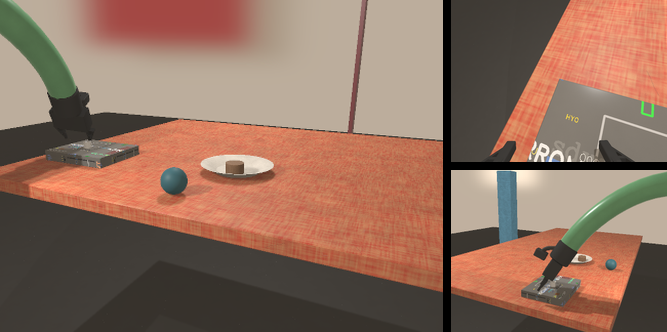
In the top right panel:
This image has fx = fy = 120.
How far back from the lens is point (469, 72) (centimeters)? Format: JSON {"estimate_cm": 107.4}
Give the depth of point (516, 157) relative to the camera. In centimeters, please. Format: JSON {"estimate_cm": 12.1}
What's the camera depth reading for point (584, 26) (centimeters)? Format: JSON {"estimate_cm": 19.1}
How far does point (526, 158) lie from the point of view of this shot (centimeters)? Format: JSON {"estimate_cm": 11.9}
Which of point (651, 135) and point (471, 86) is at the greater distance from the camera? Format: JSON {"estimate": "point (471, 86)"}
At what distance from the camera does point (643, 133) appear (centimeters)? Format: JSON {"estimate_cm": 9.4}
In the actual world, point (471, 86) is how far from point (651, 135) (centimeters)? Format: JSON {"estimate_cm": 123.1}
